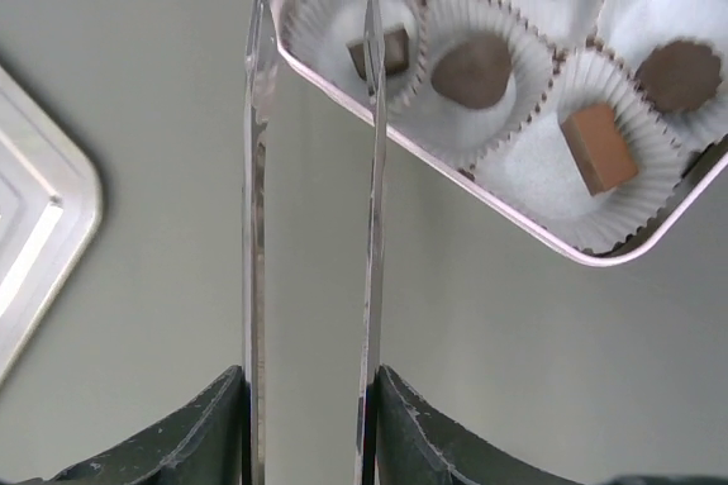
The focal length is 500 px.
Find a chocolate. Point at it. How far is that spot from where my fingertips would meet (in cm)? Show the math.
Where the fingertips would meet: pixel (310, 375), depth: about 14.9 cm
Chocolate: pixel (598, 146), depth: about 20.3 cm
Forward = object depth - fingertip depth = 20.3 - 14.9 = 5.4 cm
Right of the fingertips: about 11.8 cm
Down from the fingertips: about -8.7 cm
Straight-line distance = sqrt(forward^2 + right^2 + down^2) = sqrt(5.4^2 + 11.8^2 + (-8.7)^2) = 15.6 cm
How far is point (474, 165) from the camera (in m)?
0.215
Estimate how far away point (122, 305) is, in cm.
33.4
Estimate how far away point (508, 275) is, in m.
0.248
